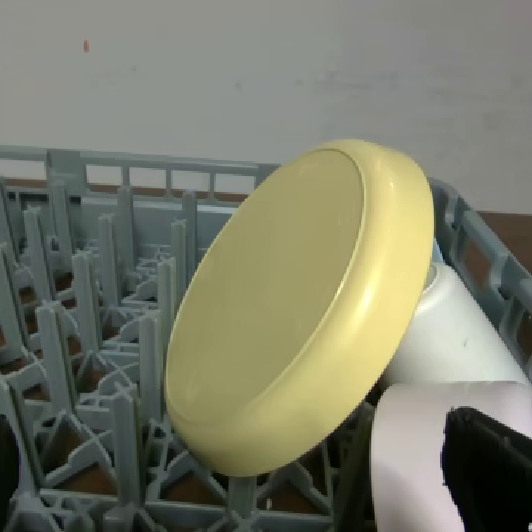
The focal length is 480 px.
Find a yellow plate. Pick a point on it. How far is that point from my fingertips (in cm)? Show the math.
Where the fingertips would meet: at (220, 437), depth ≈ 9.5 cm
Yellow plate: at (299, 308), depth ≈ 19.2 cm
Ahead = object depth - fingertip depth = 19.2 - 9.5 = 9.7 cm
Right of the fingertips ≈ 3.1 cm
Down from the fingertips ≈ -1.7 cm
Distance = √(ahead² + right² + down²) = √(9.7² + 3.1² + (-1.7)²) = 10.3 cm
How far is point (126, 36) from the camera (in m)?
0.534
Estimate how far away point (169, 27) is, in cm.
52.6
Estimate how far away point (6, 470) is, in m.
0.089
